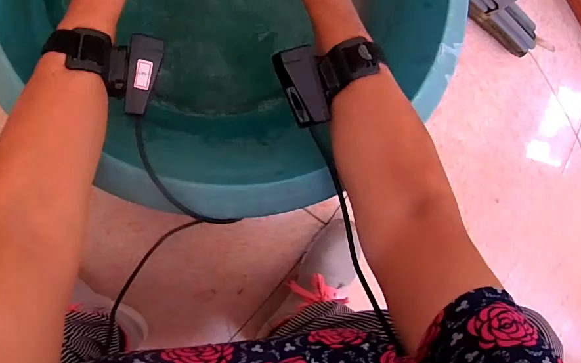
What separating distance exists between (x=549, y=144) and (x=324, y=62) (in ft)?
2.322

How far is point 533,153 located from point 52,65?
2.857 ft

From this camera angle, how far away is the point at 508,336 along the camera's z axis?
0.665 ft

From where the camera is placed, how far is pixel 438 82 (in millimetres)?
410

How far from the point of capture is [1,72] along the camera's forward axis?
0.271 m

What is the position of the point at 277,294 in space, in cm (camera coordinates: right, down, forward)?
(-1.3, 17.6, 62.0)

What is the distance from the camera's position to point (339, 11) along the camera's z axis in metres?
0.342

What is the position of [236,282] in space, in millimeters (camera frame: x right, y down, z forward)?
(-75, 152, 594)

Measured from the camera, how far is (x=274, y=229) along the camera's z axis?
591 mm

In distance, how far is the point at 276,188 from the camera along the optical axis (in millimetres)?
374

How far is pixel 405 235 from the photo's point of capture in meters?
0.310

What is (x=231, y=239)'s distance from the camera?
0.574 meters

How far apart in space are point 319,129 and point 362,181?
0.203 ft

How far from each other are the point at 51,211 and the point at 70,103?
80 millimetres

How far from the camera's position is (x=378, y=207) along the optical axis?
332 millimetres

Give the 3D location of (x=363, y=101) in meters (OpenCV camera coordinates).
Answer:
(0.065, -0.066, 0.343)
